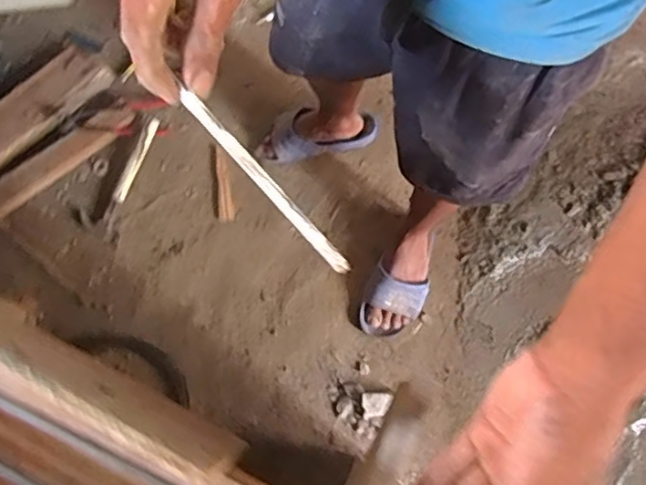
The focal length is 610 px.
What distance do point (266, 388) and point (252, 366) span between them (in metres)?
0.053

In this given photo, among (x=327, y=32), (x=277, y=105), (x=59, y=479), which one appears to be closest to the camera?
(x=59, y=479)

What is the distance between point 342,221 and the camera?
4.368 ft

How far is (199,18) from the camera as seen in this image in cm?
36.7

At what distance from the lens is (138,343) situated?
1.261m

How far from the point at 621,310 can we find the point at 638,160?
112.2 centimetres

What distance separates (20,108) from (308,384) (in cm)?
89.9

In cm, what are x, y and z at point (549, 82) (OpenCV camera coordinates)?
(20.0, -14.1, 53.6)

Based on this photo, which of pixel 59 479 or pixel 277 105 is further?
pixel 277 105

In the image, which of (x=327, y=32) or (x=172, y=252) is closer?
(x=327, y=32)

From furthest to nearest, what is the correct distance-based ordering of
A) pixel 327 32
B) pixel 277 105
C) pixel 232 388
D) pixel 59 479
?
pixel 277 105, pixel 232 388, pixel 327 32, pixel 59 479

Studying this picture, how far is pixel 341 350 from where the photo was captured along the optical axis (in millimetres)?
1244

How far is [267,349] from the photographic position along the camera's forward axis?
1.243 meters

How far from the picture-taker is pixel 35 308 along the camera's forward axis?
1286 millimetres

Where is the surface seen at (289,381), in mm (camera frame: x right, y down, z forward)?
(-68, 281, 1223)

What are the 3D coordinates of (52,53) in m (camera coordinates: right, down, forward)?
(-0.651, -0.455, 1.452)

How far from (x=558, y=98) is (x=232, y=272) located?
34.48 inches

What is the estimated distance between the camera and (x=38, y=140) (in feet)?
4.486

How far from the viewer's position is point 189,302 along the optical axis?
1.293 m

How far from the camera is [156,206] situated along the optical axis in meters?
1.345

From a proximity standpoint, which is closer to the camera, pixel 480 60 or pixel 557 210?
pixel 480 60

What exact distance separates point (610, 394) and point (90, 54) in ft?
4.714

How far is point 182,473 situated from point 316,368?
95.8 centimetres
